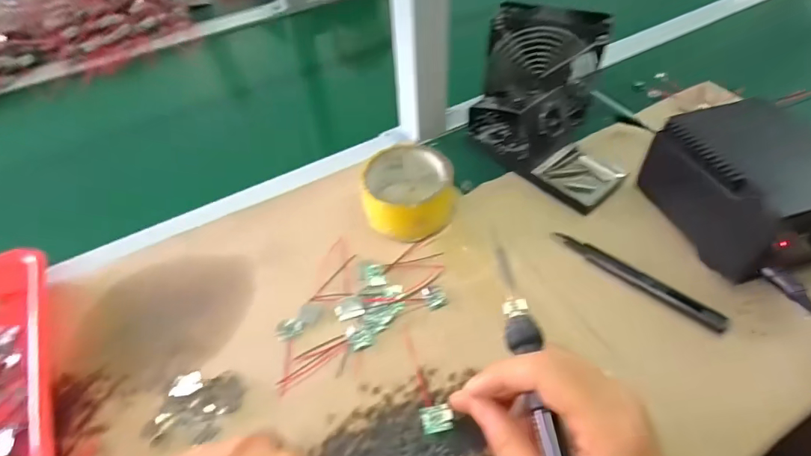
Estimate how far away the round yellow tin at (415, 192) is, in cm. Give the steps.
Edges: (409, 143), (409, 242)
True span ≈ 9.6 cm
Apparent span = 242 - 143 = 99 px
Focal length ≈ 450 px
Depth = focal length × true span / apparent span = 450 × 9.6 / 99 = 43.6 cm
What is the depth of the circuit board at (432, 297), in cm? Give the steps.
Edges: (428, 286), (439, 308)
True span ≈ 2.1 cm
Apparent span = √((439 - 428)² + (308 - 286)²) = 25 px
Depth = focal length × true span / apparent span = 450 × 2.1 / 25 = 37.8 cm
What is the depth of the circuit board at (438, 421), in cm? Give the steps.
Edges: (421, 422), (454, 415)
True span ≈ 2.4 cm
Apparent span = √((454 - 421)² + (422 - 415)²) = 34 px
Depth = focal length × true span / apparent span = 450 × 2.4 / 34 = 31.8 cm
